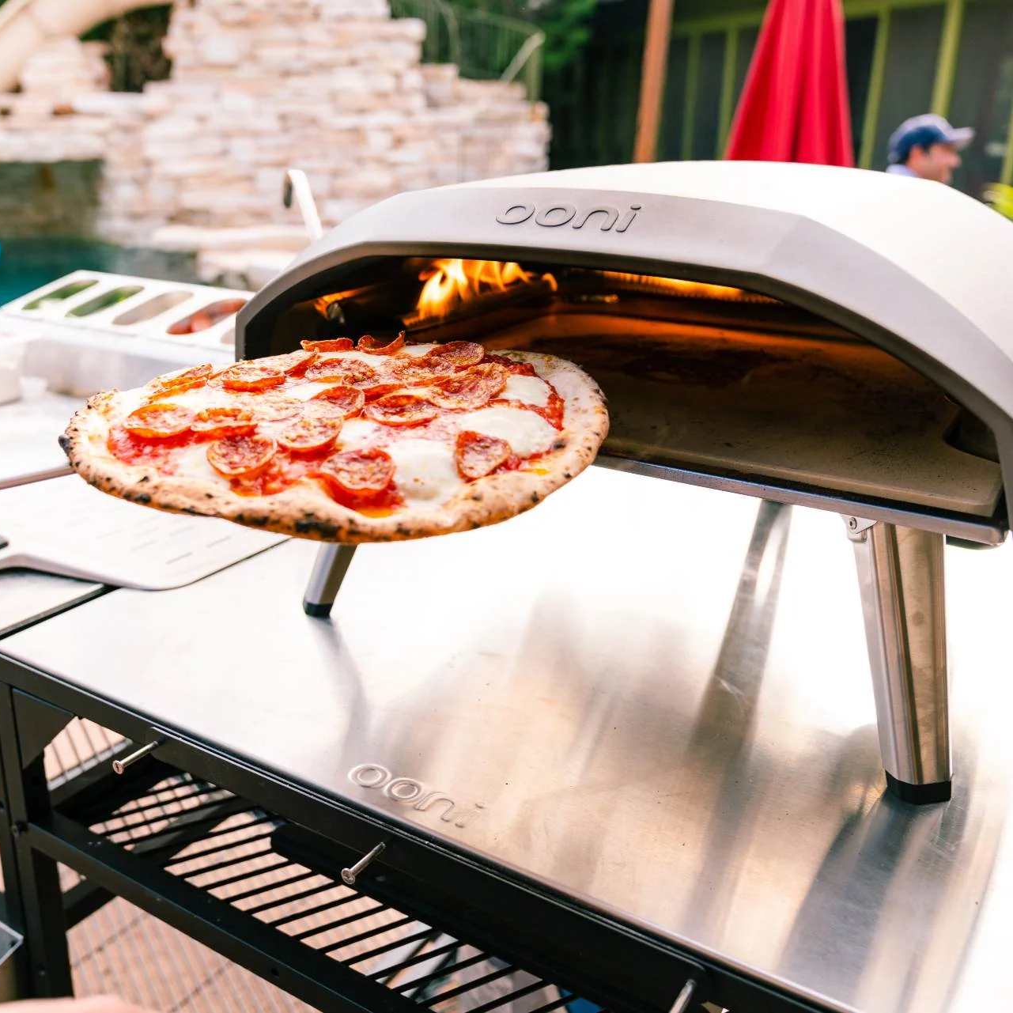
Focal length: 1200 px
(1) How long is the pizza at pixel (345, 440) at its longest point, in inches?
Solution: 11.7 inches
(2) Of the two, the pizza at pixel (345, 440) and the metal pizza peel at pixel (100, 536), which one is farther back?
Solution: the metal pizza peel
